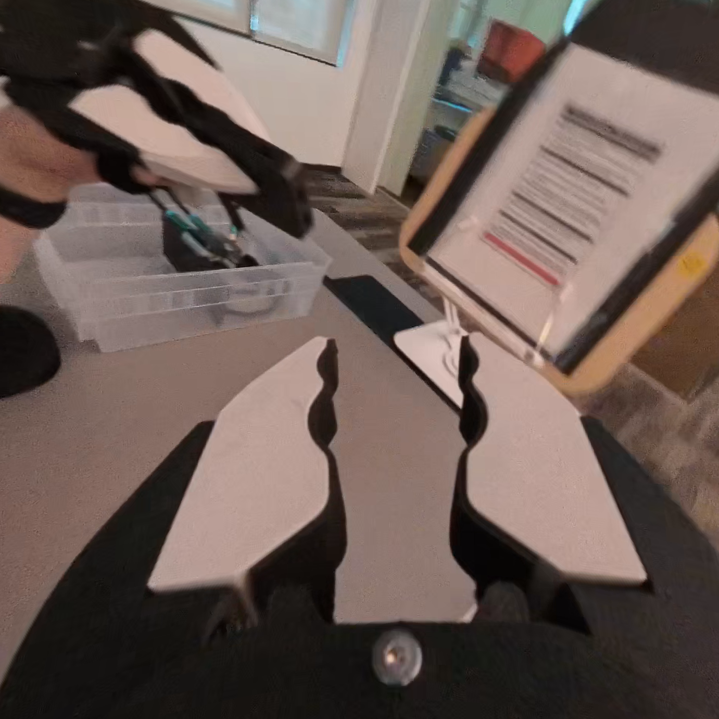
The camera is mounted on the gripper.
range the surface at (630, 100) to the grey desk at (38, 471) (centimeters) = 66.5
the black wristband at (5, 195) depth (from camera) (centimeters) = 32.2
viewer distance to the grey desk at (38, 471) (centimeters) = 37.5
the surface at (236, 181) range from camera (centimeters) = 24.0
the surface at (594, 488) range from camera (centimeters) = 7.2
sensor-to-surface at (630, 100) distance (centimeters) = 42.3
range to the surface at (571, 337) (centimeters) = 45.6
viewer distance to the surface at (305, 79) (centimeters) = 310.7
